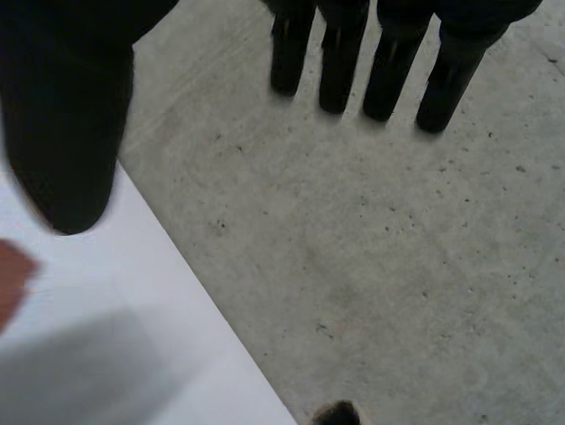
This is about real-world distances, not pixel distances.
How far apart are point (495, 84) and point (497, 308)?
11.61 inches

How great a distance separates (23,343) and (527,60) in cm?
61.7

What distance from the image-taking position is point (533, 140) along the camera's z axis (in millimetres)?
459

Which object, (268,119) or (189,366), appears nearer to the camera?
(189,366)

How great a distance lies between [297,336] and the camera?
1.643 ft

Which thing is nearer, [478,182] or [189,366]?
[189,366]

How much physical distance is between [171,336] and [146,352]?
50 mm

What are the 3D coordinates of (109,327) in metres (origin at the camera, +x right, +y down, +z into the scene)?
(-0.149, 0.099, 0.305)

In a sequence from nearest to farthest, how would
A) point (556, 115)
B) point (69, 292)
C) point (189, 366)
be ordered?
point (69, 292)
point (189, 366)
point (556, 115)

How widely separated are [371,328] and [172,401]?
277mm

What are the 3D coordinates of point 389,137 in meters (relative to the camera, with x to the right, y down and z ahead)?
(0.148, -0.103, 0.493)

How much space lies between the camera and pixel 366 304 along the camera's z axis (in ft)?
1.594

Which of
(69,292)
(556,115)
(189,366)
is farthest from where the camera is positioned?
(556,115)

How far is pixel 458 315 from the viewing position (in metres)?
0.464

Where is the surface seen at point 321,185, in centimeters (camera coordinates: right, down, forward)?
(5.6, -3.8, 50.6)

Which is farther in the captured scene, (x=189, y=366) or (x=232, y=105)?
(x=232, y=105)

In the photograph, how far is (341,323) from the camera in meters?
0.491

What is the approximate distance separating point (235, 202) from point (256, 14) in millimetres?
288

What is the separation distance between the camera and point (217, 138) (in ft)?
1.770

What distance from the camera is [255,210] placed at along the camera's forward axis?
52.2 cm

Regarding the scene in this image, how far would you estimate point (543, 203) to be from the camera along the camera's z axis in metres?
0.453

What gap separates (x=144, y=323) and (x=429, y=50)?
0.496m

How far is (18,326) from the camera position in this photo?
23.4 cm
